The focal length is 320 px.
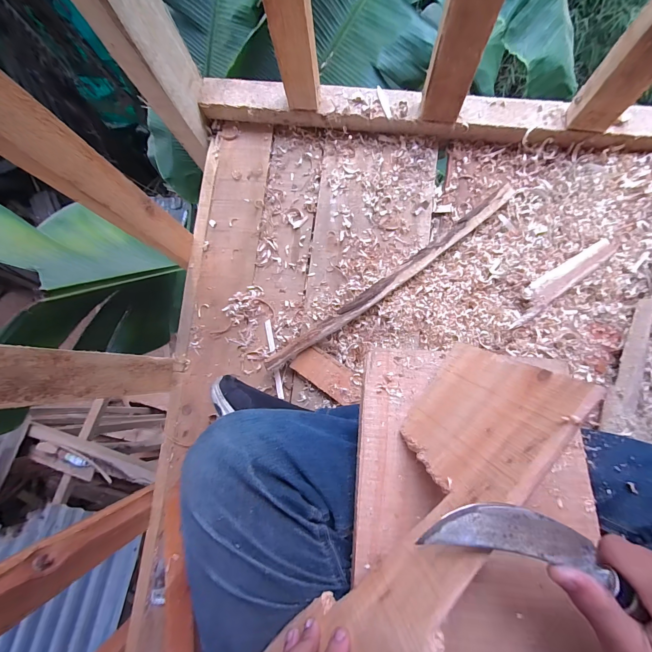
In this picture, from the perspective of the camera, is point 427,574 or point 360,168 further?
point 360,168

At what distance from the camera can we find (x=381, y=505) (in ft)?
0.914

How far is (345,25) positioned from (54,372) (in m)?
1.175

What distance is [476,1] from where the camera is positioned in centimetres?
32.2

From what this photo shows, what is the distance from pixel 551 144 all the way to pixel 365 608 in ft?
2.016

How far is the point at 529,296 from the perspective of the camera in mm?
450

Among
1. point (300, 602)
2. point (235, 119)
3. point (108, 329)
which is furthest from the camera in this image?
point (108, 329)

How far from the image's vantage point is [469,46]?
1.197 feet

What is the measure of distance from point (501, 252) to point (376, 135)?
26.4cm

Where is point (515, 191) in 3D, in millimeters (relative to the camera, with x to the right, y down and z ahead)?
(283, -201, 484)

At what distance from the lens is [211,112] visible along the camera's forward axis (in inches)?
20.14

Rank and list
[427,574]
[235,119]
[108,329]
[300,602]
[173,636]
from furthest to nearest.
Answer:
[108,329]
[235,119]
[173,636]
[300,602]
[427,574]

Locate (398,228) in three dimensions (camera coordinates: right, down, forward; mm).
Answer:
(111, -150, 495)

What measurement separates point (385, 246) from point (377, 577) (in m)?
0.404

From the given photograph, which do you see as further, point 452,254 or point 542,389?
point 452,254

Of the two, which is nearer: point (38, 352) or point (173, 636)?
point (38, 352)

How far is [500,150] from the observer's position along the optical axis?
0.488 m

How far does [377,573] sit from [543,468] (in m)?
0.137

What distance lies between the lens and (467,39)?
359mm

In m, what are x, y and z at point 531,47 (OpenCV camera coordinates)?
(0.666, -0.905, 1.050)

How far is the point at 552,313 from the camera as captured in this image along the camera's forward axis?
0.449 metres

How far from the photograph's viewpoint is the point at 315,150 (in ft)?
1.690

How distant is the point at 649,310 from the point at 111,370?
26.83 inches
